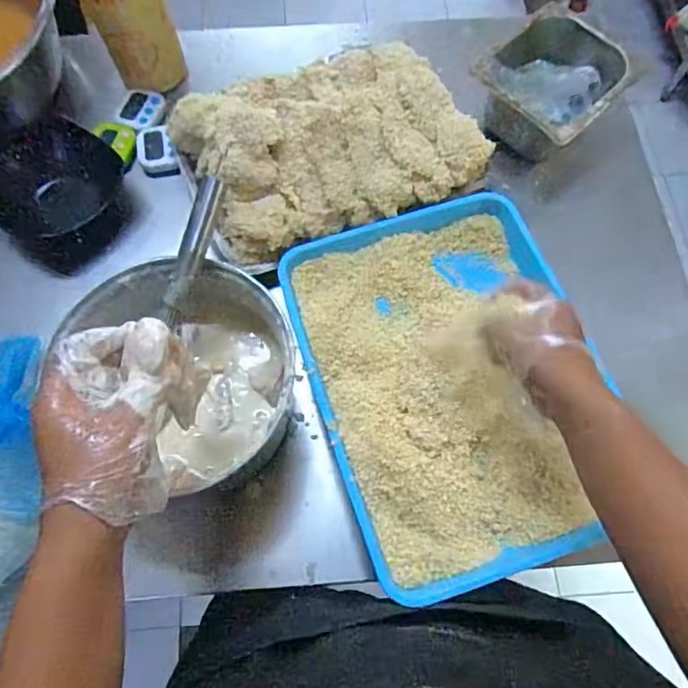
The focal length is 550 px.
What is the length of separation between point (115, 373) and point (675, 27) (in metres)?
2.395

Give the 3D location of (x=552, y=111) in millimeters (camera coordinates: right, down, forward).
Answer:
(287, -319, 754)

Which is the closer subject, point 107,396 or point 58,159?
point 107,396

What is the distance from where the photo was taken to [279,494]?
60.4 centimetres

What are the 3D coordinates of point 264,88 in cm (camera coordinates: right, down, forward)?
(-10.2, -32.8, 70.5)

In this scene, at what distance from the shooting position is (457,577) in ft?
1.716

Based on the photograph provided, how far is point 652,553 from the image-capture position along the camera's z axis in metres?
0.387

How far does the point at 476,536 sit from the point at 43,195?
68.3 cm

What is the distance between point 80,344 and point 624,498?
0.404 m

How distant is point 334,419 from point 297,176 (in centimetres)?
29.5

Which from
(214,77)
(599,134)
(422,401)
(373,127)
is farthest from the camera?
(214,77)

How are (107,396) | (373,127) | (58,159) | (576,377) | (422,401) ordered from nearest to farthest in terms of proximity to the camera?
(107,396) → (576,377) → (422,401) → (373,127) → (58,159)

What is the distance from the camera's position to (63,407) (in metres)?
0.348

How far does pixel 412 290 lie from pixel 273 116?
0.845 feet

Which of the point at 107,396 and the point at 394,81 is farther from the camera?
the point at 394,81

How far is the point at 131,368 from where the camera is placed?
1.262 ft

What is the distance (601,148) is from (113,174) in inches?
28.15

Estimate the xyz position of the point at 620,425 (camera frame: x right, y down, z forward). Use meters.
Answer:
(0.208, 0.061, 0.413)

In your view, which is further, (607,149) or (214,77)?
(214,77)

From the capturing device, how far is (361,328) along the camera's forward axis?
0.633m

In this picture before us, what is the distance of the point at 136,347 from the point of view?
0.382 metres

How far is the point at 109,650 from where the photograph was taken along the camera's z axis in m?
0.337

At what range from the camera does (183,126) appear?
0.670 meters
